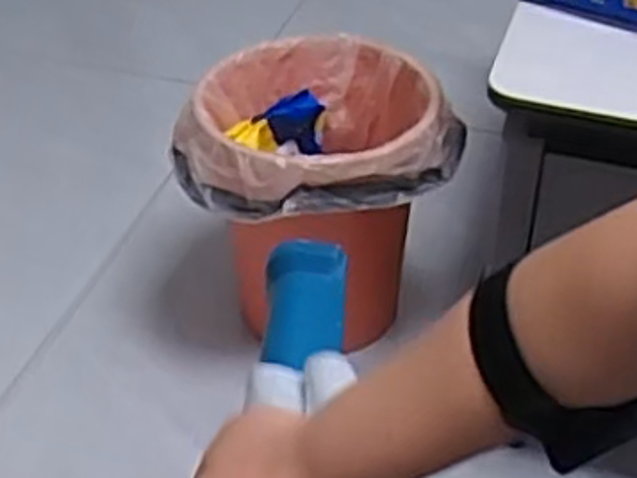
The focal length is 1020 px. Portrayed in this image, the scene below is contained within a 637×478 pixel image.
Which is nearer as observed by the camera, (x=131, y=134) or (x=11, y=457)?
(x=11, y=457)

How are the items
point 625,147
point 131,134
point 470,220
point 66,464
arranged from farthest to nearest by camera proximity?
point 131,134 > point 470,220 > point 66,464 > point 625,147

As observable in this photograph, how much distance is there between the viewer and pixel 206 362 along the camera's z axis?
1.04m

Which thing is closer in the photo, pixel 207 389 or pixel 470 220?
pixel 207 389

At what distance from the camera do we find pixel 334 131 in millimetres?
1080

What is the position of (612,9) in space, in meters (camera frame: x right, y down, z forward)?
(0.231, -0.180, 0.795)

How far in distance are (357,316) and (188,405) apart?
20.1cm

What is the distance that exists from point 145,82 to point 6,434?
2.098ft

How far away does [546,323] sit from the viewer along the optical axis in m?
0.41

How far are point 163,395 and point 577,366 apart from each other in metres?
0.67

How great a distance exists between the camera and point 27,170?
1424 millimetres

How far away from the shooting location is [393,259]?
41.54 inches

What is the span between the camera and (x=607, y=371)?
40.9cm

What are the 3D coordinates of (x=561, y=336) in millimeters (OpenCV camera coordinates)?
(96, 38, 407)

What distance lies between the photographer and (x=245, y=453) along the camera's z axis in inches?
20.44

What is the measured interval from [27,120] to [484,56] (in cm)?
78.9

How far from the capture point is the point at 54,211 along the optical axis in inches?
54.91

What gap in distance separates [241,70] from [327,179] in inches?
8.09

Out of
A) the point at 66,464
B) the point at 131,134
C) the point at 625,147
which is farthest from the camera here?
the point at 131,134

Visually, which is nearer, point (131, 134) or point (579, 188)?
point (579, 188)

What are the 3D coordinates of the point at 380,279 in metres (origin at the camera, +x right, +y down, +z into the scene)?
(0.065, 0.041, 1.063)

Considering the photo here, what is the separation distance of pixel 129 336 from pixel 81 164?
1.351ft

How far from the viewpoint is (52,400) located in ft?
3.39
